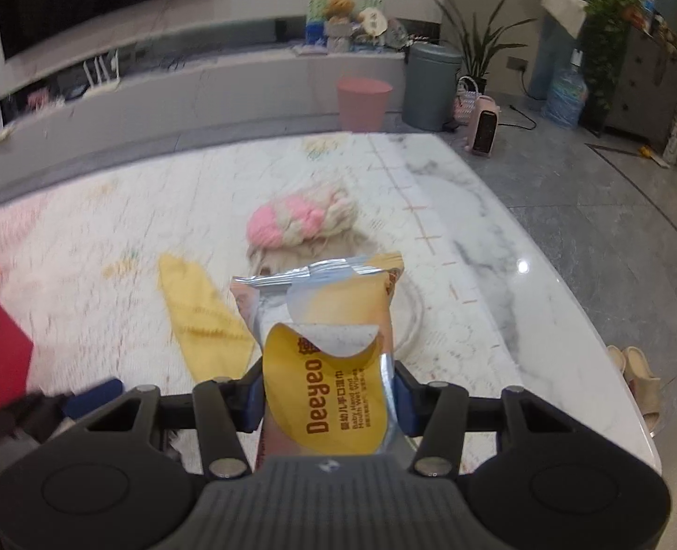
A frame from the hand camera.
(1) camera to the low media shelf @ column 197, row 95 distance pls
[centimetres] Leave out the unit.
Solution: 130
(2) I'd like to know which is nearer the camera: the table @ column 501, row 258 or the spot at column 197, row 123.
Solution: table @ column 501, row 258
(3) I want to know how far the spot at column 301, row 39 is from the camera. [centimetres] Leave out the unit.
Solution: 146
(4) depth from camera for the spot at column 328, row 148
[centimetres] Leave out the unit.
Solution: 46
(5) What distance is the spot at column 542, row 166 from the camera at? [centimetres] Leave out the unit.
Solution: 131
